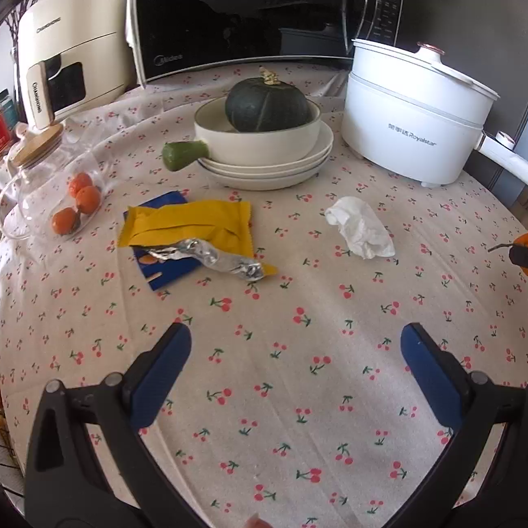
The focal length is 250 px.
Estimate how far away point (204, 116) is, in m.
0.256
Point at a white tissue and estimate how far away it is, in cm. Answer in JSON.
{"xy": [367, 239], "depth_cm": 19.8}
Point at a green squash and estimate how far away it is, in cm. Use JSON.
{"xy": [264, 103], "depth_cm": 22.6}
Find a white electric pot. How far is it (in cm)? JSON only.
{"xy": [415, 116], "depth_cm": 24.1}
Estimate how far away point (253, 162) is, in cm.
23.7
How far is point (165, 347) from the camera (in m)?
0.082
